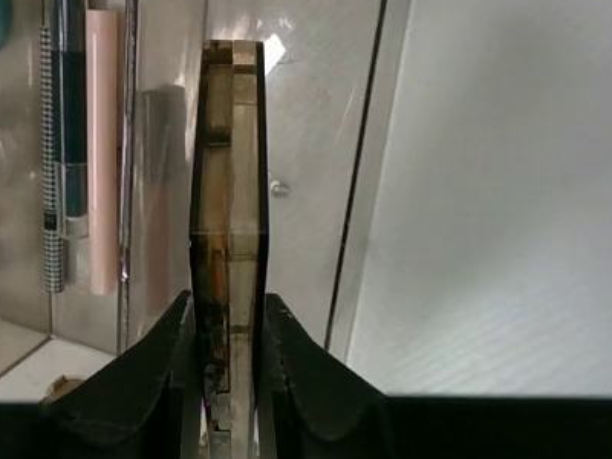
Q: distance between the thin case at pixel (228, 162) and the point at (369, 236) in millimeters?
Answer:
146mm.
distance camera the thin case at pixel (228, 162)
In millimeters, please.
Answer:
109mm.
What depth does the camera see the point at (392, 132) at in millimeters?
Answer:
234mm.
If I'm looking through this camera, how far away is the point at (367, 338) in millimeters?
Answer:
265mm.
Estimate the camera's range to the point at (542, 383). In millimeters, please.
Answer:
251mm.
Work out which of the point at (470, 294) and the point at (224, 439) is closer to the camera.
Answer:
The point at (224, 439).
How much distance separates the camera from the point at (117, 77) in millimeters?
Answer:
248mm.
